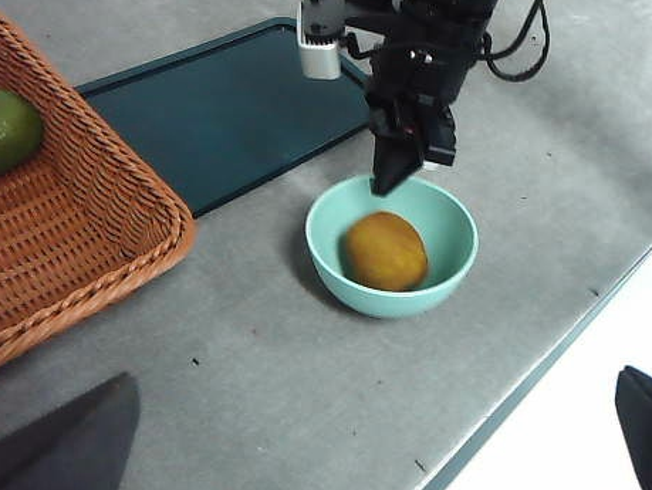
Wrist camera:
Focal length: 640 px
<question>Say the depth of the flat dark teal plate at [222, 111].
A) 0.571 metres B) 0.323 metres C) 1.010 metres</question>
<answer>A</answer>
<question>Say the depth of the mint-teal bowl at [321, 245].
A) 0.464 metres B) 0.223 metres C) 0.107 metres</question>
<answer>A</answer>
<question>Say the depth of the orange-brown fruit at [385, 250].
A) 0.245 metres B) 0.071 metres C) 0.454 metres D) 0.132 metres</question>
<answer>C</answer>
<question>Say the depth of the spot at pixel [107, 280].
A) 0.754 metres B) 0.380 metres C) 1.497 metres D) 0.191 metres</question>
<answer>B</answer>
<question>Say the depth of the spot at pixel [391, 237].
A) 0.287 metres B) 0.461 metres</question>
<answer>B</answer>
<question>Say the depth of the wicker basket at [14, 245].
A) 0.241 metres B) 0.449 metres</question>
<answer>B</answer>
